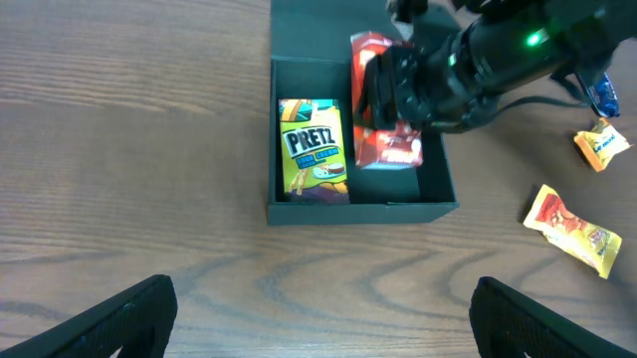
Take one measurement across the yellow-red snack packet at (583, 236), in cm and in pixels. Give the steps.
Actual size ≈ 12.1 cm
Endpoints: (534, 204), (615, 258)
Size in the image = √((615 − 534)² + (258 − 204)²) = 97 px
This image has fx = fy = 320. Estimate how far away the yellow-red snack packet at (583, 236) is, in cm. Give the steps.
Distance from the camera = focal length × actual size / size in the image = 320 × 12.1 / 97 = 39.9 cm
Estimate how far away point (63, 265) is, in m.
0.335
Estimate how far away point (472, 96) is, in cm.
23.5
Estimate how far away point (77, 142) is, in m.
0.385
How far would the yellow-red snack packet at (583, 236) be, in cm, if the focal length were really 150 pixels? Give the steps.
Distance from the camera = focal length × actual size / size in the image = 150 × 12.1 / 97 = 18.7 cm
